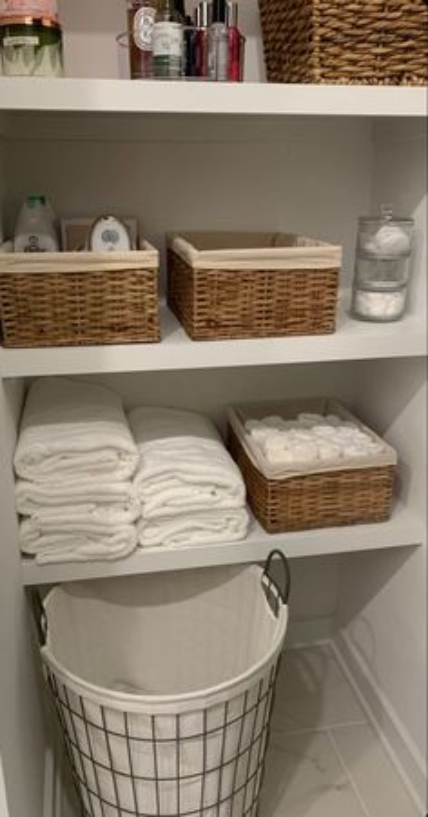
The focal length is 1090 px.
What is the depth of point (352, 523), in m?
2.272
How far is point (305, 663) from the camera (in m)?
2.803
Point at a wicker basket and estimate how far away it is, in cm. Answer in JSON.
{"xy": [252, 284], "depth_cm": 202.6}
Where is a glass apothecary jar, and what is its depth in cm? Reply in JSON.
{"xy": [381, 267], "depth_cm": 214.9}
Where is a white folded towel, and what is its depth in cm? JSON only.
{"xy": [73, 433], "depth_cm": 214.0}
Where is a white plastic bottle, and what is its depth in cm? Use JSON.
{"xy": [35, 227], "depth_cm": 208.5}
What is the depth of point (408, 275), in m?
2.176
